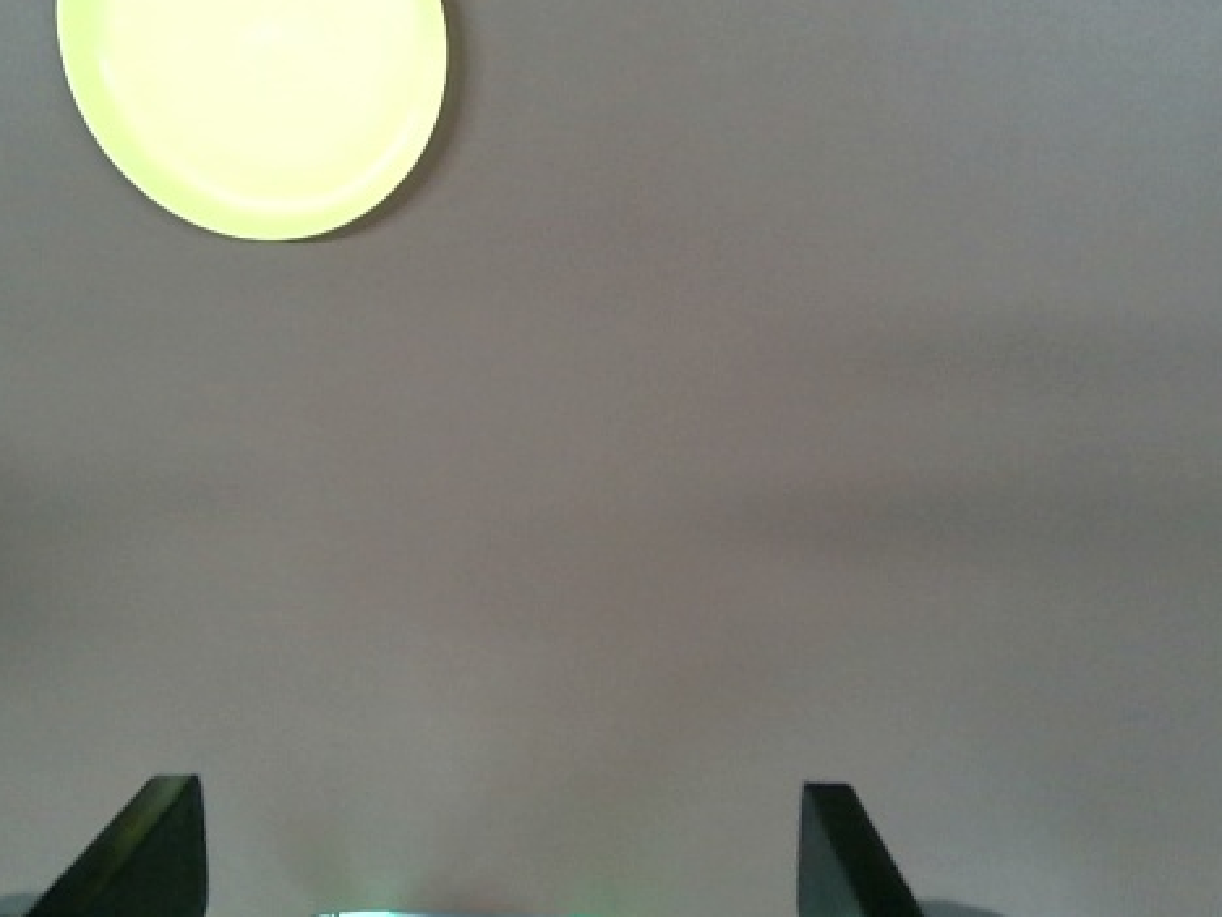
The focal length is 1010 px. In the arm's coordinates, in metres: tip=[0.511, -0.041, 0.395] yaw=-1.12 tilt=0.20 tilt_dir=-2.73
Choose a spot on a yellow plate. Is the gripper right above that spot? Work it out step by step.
Yellow plate: pixel (251, 24)
Spot straight below the gripper: (558, 317)
Gap right in the image ≈ -0.147 m
Gap up in the image ≈ 0.148 m
Image right, in the arm's axes = (cos(yaw), sin(yaw)) = (cos(-1.12), sin(-1.12)) = (0.436, -0.900)
Image up, in the arm's axes = (-sin(yaw), cos(yaw)) = (0.900, 0.436)
Move = gap right × image right + gap up × image up = -0.147 × (0.436, -0.900) + 0.148 × (0.900, 0.436) = (0.069, 0.197) m
Goal = tip + move = (0.511, -0.041) + (0.069, 0.197) = (0.580, 0.156) m
Distance to move = √(0.069² + 0.197²) = 0.209 m
Lined up (within 0.02 m)? 0.209 ≥ 0.02, so no
